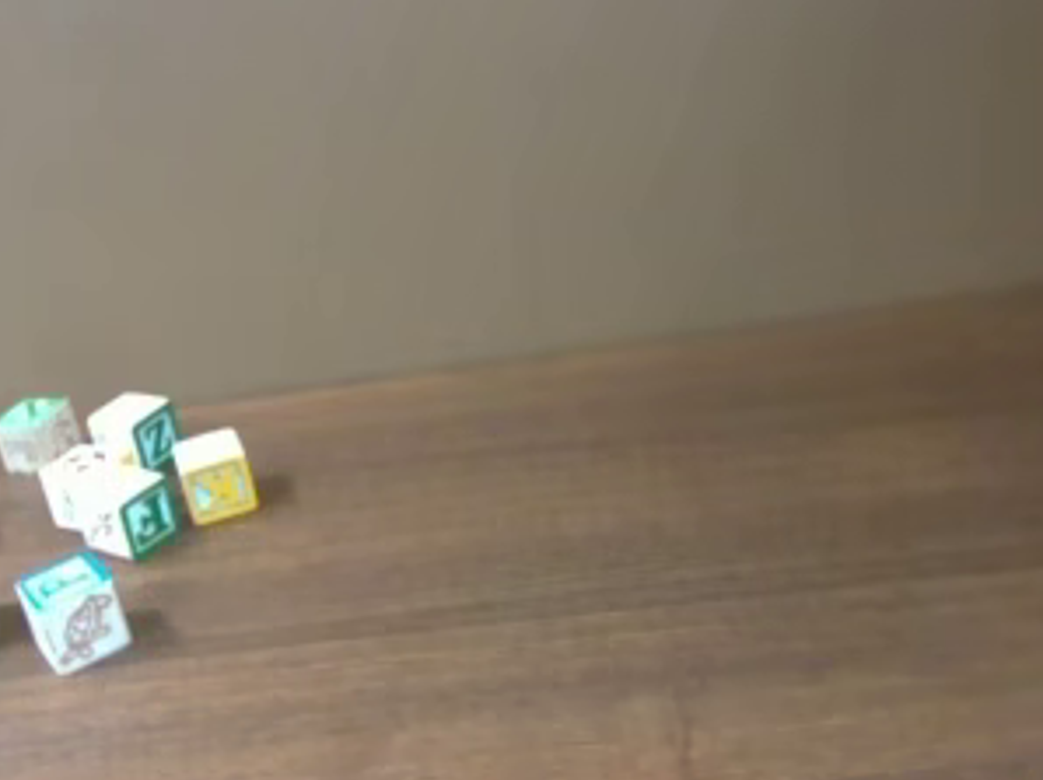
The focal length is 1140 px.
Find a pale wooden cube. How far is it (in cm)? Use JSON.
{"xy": [71, 599], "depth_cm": 41.6}
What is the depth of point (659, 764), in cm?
34.3
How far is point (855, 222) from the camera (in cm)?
60.3
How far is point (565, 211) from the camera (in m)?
0.593
